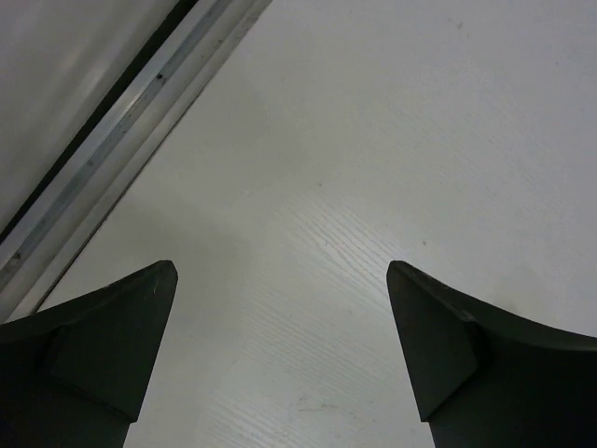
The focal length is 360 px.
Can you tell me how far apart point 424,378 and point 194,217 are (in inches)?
6.89

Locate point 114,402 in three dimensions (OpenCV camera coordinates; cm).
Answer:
(-5.0, 4.9, 10.1)

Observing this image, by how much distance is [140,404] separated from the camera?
119 millimetres

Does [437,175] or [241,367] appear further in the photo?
[437,175]

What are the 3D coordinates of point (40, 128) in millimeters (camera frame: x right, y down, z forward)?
(-153, -61, 219)

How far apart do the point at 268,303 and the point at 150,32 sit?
0.655 ft

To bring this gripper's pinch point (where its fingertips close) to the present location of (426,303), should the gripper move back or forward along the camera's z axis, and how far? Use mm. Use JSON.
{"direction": "back", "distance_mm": 42}

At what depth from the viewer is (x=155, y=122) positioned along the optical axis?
0.794 ft

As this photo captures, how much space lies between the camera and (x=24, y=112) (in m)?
0.21

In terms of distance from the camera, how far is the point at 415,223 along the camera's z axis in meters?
0.28

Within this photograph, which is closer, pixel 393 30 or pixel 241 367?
pixel 241 367

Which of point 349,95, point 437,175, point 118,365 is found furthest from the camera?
point 437,175

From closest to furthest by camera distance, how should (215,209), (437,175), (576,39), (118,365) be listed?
(118,365) < (215,209) < (437,175) < (576,39)

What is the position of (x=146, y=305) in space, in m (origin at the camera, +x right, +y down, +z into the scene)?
(-0.049, 0.026, 0.123)

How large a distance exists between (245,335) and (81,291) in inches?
4.25

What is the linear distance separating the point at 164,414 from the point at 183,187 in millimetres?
151

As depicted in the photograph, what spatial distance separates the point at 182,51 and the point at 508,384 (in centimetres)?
26.0

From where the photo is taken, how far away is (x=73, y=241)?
22.5 centimetres

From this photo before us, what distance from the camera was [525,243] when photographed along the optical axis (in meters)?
0.31

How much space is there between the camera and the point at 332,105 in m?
0.26

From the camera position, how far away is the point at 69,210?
228 millimetres

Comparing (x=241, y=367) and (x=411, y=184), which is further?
(x=411, y=184)

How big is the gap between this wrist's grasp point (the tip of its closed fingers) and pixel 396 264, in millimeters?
47

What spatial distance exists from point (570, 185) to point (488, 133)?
0.328ft

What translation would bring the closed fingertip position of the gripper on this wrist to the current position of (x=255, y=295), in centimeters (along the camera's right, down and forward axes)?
(-2.0, 2.9, 10.3)

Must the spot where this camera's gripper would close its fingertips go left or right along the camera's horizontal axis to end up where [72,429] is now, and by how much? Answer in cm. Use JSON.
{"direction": "left", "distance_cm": 4.6}

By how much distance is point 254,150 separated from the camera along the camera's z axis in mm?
250
